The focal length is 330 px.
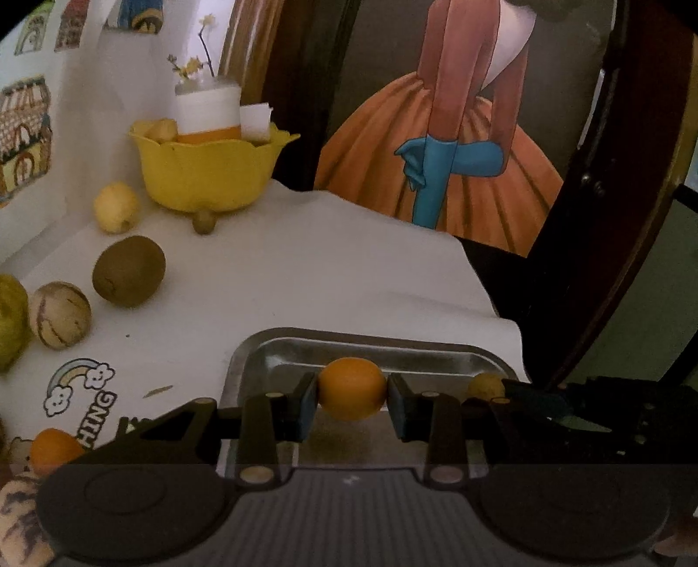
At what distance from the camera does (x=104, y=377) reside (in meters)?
0.156

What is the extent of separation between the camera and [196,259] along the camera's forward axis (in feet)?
0.917

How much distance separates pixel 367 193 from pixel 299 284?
1.597ft

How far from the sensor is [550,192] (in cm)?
67.8

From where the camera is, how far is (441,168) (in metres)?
0.664

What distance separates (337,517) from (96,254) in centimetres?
32.7

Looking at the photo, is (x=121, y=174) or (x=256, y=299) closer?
(x=256, y=299)

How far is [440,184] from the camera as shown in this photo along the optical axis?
2.257ft

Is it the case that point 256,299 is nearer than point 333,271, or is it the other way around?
point 256,299

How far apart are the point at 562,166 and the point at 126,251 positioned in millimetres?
878

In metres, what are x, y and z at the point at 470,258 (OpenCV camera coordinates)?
(0.310, -0.113, 0.800)

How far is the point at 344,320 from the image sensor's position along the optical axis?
263mm

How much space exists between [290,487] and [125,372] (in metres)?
0.172

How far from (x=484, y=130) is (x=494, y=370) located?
602 millimetres

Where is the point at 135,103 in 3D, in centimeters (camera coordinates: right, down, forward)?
(-27.6, -25.4, 28.6)

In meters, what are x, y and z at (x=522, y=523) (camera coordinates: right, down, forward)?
(0.029, 0.038, 0.040)

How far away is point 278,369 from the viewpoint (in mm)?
203

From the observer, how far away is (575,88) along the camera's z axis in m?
0.509

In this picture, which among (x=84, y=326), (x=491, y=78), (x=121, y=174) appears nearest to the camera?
(x=84, y=326)

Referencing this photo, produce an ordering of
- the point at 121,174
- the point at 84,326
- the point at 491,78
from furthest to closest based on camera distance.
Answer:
the point at 491,78 → the point at 121,174 → the point at 84,326

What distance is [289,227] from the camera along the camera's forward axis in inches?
14.78

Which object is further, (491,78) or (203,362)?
(491,78)

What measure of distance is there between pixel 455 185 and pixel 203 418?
0.732m
